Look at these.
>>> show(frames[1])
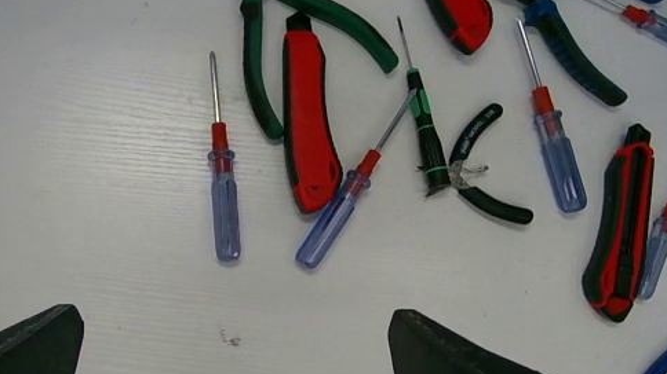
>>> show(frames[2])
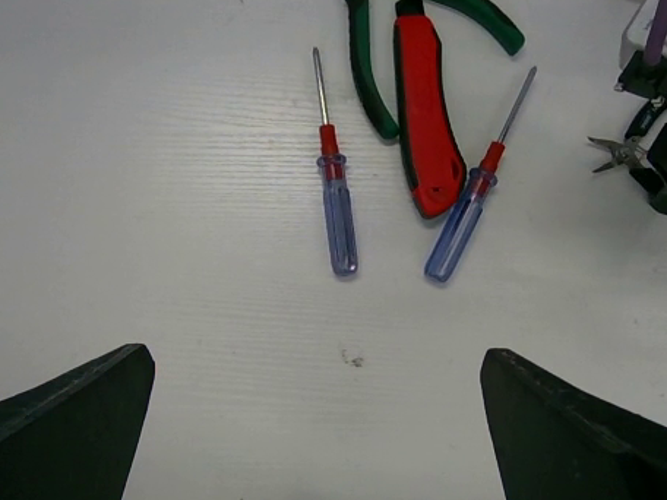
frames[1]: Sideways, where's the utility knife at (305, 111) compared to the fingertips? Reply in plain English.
41 mm right or so.
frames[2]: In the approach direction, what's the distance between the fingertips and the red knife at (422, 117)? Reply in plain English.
Looks like 249 mm.
